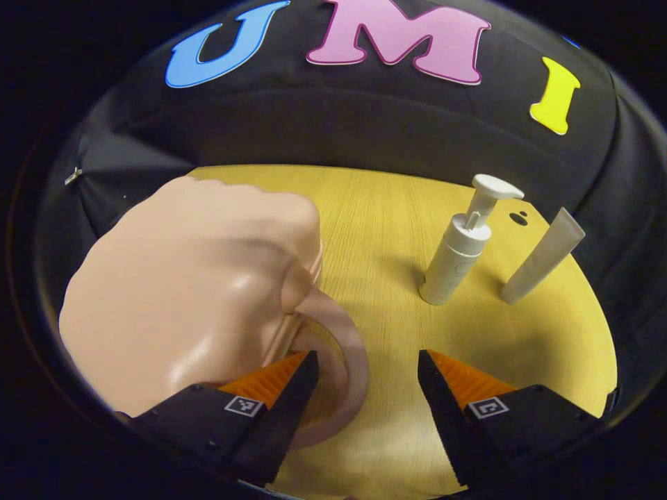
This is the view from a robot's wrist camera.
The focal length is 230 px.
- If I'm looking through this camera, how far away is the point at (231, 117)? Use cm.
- 44.5 cm.
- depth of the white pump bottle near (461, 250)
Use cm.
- 19.1 cm.
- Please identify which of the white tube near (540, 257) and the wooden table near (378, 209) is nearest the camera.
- The white tube.
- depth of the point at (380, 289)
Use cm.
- 28.5 cm.
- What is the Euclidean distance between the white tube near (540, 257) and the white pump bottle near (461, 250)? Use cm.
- 13.2 cm.
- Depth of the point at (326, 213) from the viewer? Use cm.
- 41.1 cm.
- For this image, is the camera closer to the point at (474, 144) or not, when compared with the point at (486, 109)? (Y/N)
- N.
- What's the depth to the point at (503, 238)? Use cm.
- 36.3 cm.
